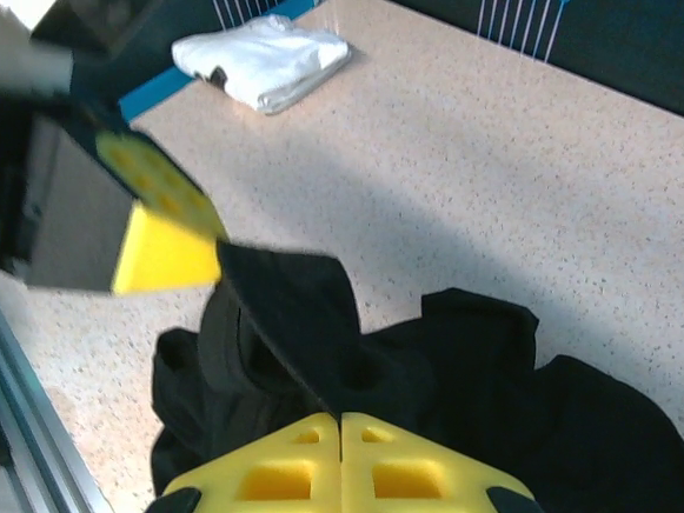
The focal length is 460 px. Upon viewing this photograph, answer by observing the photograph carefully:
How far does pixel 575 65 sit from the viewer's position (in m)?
0.60

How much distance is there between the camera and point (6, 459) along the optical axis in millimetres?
395

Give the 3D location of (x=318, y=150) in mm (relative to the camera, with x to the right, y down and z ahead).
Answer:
(-29, -132, 574)

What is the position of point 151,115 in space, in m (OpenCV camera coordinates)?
(-0.273, -0.201, 0.655)

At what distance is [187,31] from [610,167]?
0.63 m

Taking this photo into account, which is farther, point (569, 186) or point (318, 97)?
point (318, 97)

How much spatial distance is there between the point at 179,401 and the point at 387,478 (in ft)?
1.14

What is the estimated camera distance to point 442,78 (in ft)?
2.05

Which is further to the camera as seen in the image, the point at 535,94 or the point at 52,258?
the point at 535,94

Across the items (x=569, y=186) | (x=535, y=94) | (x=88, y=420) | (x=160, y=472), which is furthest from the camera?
(x=535, y=94)

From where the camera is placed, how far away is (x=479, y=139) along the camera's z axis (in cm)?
55.3

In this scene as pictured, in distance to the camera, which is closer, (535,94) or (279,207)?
(279,207)

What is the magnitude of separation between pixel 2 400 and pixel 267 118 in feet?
1.44

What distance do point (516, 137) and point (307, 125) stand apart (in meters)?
0.26

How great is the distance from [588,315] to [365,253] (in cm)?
21.5

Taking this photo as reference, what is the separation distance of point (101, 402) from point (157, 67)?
53.2 cm

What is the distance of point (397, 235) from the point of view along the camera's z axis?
1.595 feet

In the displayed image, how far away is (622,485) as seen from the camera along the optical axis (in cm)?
31.7

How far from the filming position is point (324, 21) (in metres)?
0.74

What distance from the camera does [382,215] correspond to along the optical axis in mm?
504

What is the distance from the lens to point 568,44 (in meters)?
0.59

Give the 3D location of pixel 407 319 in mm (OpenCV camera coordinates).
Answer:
(59, 56, 412)

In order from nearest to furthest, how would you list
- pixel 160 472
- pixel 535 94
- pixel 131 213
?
pixel 131 213, pixel 160 472, pixel 535 94
